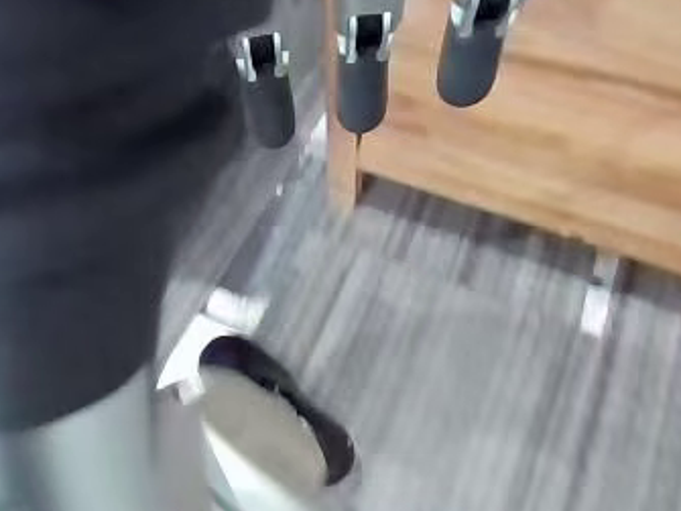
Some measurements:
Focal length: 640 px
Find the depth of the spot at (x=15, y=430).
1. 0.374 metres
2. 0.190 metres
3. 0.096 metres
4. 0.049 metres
3
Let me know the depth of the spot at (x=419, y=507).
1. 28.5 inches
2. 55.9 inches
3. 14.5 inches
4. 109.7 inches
1
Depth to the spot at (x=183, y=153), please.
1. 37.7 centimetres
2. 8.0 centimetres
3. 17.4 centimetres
2
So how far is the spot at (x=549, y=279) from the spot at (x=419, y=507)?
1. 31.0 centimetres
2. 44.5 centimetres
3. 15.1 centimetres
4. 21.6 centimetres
1
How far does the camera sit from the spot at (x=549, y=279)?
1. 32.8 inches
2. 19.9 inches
1
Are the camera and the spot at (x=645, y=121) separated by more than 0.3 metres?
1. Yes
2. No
1
